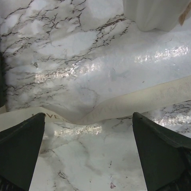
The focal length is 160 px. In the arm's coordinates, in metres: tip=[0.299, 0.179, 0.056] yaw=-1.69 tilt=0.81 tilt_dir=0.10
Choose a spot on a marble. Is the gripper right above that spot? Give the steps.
Marble: at (85, 52)
Going straight down, the gripper lands at: (97, 109)
Offset right in the picture ≈ -0.012 m
Offset up in the picture ≈ 0.069 m
Picture right, in the arm's axes = (cos(yaw), sin(yaw)) = (cos(-1.69), sin(-1.69)) = (-0.119, -0.993)
Picture up, in the arm's axes = (-sin(yaw), cos(yaw)) = (0.993, -0.119)
Move = offset right × picture right + offset up × picture up = -0.012 × (-0.119, -0.993) + 0.069 × (0.993, -0.119) = (0.070, 0.004) m
New position = tip + move = (0.299, 0.179) + (0.070, 0.004) = (0.369, 0.183) m
Distance to move = √(0.070² + 0.004²) = 0.070 m
Lined up (within 0.02 m)? 0.070 ≥ 0.02, so no
